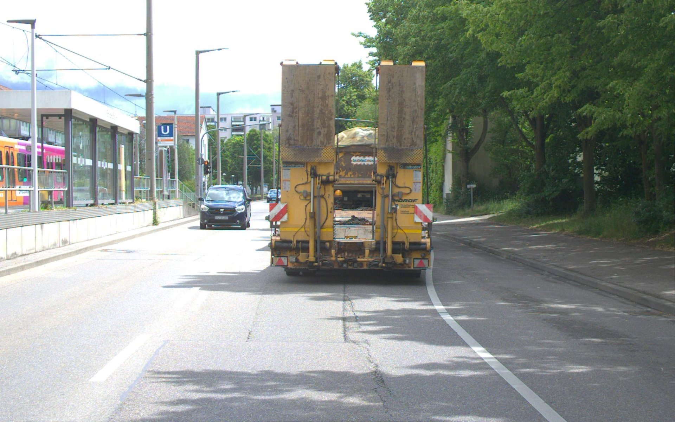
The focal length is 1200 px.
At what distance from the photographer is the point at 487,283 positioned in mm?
19535

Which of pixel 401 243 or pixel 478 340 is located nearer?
pixel 478 340

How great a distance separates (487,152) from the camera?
61546 millimetres

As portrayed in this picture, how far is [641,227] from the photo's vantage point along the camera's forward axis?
2855 cm

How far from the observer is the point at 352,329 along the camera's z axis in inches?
513

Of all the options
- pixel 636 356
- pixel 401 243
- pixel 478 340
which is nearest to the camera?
pixel 636 356

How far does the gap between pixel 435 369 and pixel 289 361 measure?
4.16ft

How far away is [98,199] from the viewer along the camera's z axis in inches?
1232

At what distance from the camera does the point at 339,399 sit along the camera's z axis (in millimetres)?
8802

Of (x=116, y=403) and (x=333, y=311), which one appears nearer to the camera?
(x=116, y=403)

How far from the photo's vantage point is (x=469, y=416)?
8.11 meters

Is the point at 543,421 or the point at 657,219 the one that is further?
the point at 657,219

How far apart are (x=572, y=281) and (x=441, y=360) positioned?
10.1 metres

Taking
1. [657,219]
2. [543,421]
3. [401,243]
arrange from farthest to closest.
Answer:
[657,219]
[401,243]
[543,421]

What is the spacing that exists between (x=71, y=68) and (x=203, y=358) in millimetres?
35213

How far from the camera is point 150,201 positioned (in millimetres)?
40378

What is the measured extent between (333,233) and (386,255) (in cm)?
89

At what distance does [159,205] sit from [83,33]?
7.18 meters

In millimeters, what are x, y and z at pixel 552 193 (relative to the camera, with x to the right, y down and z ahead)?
(8137, -470, 45085)

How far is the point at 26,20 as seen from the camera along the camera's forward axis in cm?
2514

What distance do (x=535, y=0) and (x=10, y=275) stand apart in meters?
10.1

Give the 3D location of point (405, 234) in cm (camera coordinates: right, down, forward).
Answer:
(108, 42, 1850)

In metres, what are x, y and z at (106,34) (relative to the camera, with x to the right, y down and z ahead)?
(-8.41, -6.30, 44.36)
